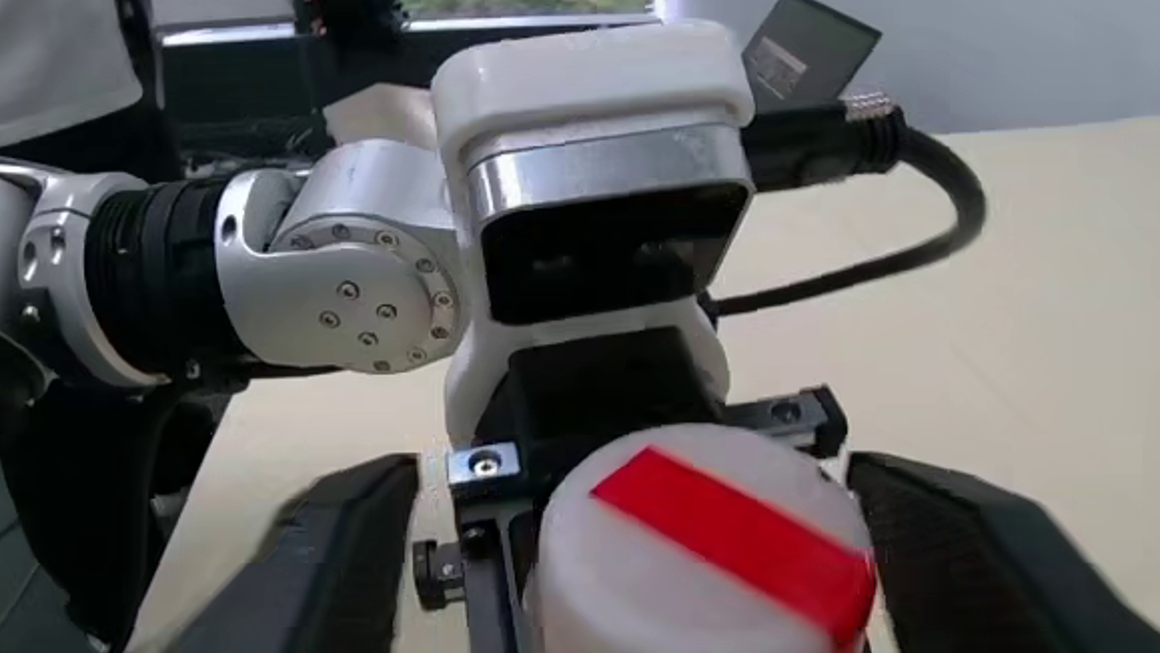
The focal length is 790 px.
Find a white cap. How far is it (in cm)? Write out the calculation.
Location: (706, 573)
Endpoints: (538, 567), (862, 632)
Size in pixels = √((862 − 538)² + (632 − 567)²) = 330 px
Physical size ≈ 3.6 cm
Depth = focal length × physical size / size in pixels = 790 × 3.6 / 330 = 8.6 cm
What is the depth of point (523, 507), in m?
0.135
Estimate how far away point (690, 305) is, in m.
0.152
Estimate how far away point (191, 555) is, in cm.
32.9
